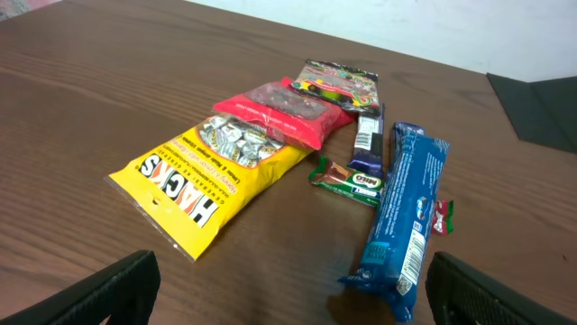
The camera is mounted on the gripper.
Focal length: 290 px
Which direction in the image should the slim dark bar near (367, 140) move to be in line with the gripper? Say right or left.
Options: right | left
left
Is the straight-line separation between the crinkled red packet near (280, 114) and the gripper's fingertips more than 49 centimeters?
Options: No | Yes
No
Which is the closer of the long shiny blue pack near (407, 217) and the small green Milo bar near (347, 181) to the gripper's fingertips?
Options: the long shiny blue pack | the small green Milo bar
the long shiny blue pack
